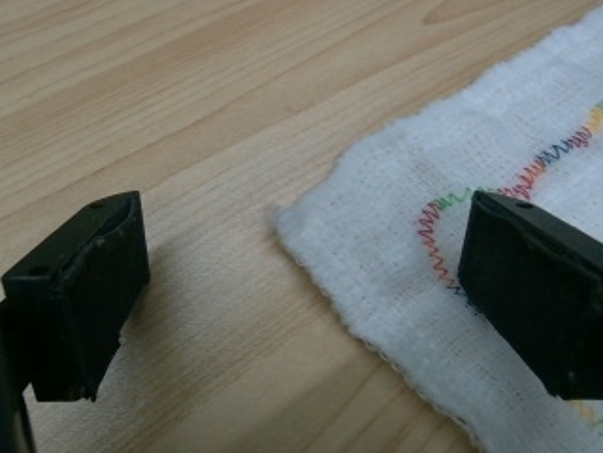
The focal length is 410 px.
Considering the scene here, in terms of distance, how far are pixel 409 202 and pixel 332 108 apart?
0.038 metres

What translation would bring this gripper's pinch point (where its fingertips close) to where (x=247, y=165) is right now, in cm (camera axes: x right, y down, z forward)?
(-1.3, -1.3, 0.6)

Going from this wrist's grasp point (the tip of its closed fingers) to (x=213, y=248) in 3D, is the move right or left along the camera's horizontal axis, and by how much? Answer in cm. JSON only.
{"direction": "left", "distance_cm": 2.0}

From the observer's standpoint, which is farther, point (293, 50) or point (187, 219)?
point (293, 50)

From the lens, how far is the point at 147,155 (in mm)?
113

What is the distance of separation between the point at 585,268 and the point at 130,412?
3.49 inches

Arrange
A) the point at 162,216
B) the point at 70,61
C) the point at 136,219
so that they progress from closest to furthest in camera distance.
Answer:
the point at 136,219
the point at 162,216
the point at 70,61

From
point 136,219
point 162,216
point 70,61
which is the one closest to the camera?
point 136,219

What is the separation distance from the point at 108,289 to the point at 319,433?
0.173 feet

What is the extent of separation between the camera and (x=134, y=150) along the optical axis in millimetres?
113

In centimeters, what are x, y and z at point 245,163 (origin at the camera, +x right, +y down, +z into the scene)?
(-1.6, -1.8, 11.4)

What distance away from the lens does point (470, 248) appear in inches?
3.47

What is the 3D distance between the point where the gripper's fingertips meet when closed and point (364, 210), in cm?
1.9

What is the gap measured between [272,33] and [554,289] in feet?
0.375

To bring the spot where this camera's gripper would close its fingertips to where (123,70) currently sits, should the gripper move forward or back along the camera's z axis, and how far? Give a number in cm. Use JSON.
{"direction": "forward", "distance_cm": 1.8}

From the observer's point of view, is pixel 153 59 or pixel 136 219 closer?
pixel 136 219

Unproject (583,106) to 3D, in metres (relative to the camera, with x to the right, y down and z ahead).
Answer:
(0.088, -0.038, 0.133)

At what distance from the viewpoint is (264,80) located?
0.128m

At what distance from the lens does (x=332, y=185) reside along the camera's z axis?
0.369 feet

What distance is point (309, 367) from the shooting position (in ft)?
0.303

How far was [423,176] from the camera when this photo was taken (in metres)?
0.117

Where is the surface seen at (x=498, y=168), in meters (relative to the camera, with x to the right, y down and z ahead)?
(0.056, -0.016, 0.120)

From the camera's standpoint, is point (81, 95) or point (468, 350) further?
point (81, 95)

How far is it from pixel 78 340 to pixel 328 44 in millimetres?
118

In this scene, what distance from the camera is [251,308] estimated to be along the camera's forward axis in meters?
0.097

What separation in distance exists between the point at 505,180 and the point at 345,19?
0.076 m

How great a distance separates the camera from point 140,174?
0.361 feet
